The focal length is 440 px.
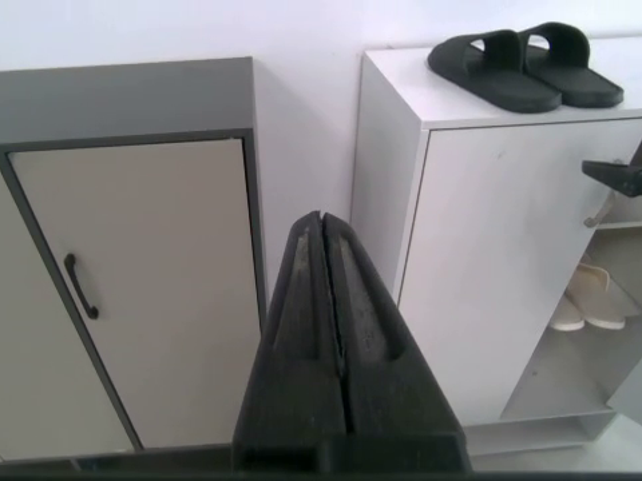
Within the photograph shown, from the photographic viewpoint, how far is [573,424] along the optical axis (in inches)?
43.44

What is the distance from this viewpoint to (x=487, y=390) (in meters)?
0.907

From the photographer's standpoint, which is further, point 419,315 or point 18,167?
point 419,315

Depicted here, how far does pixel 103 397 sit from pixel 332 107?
26.37 inches

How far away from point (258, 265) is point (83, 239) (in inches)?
9.08

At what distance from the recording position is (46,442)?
2.660ft

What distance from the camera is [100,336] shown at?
0.646 meters

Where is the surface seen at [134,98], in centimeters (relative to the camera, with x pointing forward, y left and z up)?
(55.5, 24.8, 18.9)

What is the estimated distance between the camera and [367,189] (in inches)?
30.37

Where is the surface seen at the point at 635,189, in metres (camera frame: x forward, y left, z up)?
(0.441, -0.296, 0.048)

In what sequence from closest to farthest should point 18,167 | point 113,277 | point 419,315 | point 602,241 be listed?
point 18,167
point 113,277
point 419,315
point 602,241

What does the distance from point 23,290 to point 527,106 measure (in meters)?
0.698

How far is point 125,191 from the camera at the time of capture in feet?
1.648

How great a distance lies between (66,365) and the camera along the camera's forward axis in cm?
67.8

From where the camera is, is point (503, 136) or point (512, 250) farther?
point (512, 250)

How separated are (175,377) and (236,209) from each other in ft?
1.221

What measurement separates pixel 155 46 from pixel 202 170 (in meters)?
0.321

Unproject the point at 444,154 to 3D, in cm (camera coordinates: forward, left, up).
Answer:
(54.1, -14.9, 10.5)

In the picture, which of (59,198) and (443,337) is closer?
(59,198)

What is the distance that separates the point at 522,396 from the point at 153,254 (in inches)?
35.32

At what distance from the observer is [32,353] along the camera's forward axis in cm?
65.1

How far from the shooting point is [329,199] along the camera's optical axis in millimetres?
918

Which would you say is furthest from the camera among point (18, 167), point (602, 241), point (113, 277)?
point (602, 241)
